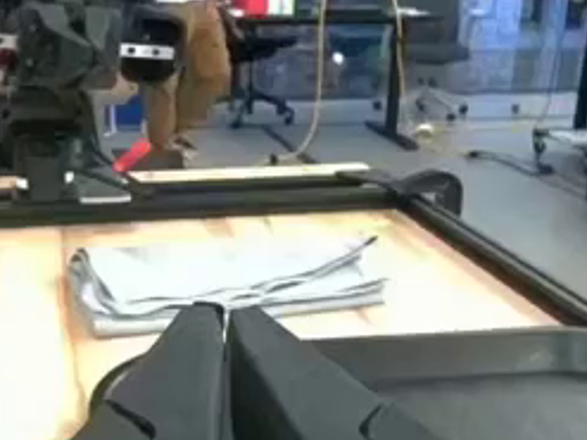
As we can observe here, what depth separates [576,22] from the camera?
211.48 inches

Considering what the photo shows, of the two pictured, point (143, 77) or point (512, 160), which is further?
point (512, 160)

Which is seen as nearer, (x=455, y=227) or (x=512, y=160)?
(x=455, y=227)

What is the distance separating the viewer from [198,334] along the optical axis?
94 mm

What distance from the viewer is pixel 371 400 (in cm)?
7.8

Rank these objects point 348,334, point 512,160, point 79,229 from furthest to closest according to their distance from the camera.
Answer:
point 512,160 > point 79,229 > point 348,334

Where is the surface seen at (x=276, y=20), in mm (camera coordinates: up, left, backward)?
(1081, 104, -4229)

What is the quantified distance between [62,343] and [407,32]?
4.662 metres

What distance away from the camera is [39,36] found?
0.542 meters

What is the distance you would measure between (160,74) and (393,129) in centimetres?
439.4

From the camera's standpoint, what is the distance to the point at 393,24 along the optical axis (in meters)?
4.714

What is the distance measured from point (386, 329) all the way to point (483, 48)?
5.034 m

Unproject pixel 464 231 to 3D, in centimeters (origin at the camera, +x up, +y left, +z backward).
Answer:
(-1.0, -14.9, -73.1)

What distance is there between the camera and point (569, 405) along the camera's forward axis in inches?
19.08

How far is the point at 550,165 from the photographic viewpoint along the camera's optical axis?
452.0 cm

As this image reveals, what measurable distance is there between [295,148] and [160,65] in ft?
12.902

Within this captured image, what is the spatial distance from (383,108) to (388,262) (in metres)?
4.629

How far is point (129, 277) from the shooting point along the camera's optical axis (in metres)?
0.595

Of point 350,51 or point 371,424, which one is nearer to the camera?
point 371,424

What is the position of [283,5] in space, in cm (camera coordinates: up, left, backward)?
(120.5, 6.8, -440.6)

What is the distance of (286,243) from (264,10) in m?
3.675

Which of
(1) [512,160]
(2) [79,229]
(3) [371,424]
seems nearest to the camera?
(3) [371,424]

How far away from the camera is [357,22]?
462.4 centimetres
